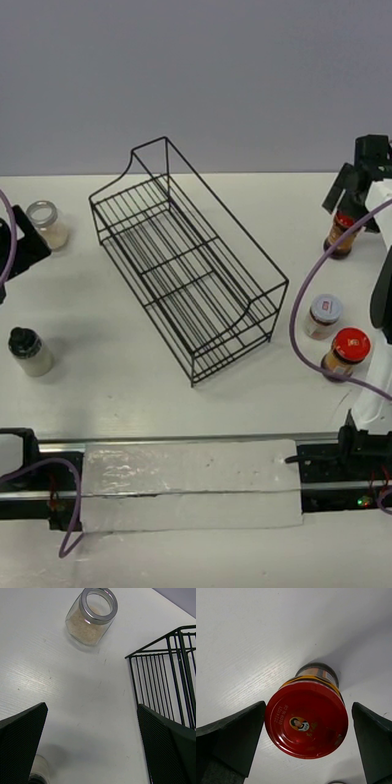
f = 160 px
How far are the tips of the gripper jaws from the red jar at x=306, y=724?
1 inch
